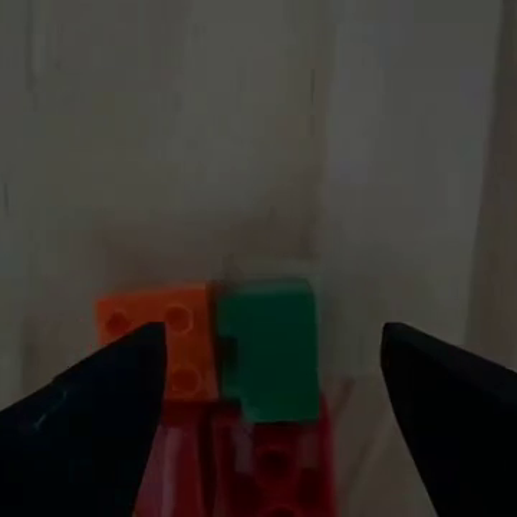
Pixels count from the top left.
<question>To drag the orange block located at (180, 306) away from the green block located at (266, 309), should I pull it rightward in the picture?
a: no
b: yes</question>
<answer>a</answer>
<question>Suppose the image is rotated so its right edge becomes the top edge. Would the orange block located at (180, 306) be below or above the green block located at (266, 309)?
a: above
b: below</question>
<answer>b</answer>
